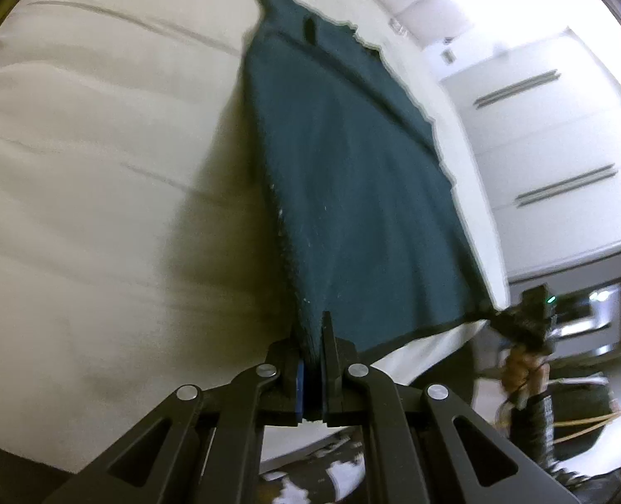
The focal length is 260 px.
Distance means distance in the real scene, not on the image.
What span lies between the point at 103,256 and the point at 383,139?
302 mm

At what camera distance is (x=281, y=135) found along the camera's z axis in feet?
0.57

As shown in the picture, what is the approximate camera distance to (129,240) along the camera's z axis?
4.58 inches

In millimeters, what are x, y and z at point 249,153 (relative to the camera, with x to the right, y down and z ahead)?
(-46, -74, 182)

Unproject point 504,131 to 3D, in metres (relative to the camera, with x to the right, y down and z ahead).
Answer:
(1.612, -1.023, 1.553)

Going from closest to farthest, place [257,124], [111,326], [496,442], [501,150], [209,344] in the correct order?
1. [496,442]
2. [111,326]
3. [209,344]
4. [257,124]
5. [501,150]

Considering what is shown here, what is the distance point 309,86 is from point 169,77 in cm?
13.3

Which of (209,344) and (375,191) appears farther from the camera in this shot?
(375,191)

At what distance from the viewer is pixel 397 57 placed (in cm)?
69.0

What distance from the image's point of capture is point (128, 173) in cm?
12.1

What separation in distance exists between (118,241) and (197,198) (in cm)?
5.7

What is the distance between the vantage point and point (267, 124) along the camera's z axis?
0.560ft

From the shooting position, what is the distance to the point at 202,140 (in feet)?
0.52

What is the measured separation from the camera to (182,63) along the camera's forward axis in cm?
15.4

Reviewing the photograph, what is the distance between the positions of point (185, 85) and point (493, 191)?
7.047 ft

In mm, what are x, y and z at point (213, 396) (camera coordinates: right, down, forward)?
(-29, 43, 65)

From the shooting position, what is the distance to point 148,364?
0.353ft

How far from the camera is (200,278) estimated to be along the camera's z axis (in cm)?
14.0

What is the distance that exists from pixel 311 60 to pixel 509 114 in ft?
7.62

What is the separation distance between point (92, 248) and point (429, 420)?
6.29 inches

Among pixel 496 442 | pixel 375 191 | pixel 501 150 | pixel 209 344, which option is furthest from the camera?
pixel 501 150

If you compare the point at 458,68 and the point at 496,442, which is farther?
the point at 458,68

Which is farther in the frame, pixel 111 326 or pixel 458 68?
pixel 458 68
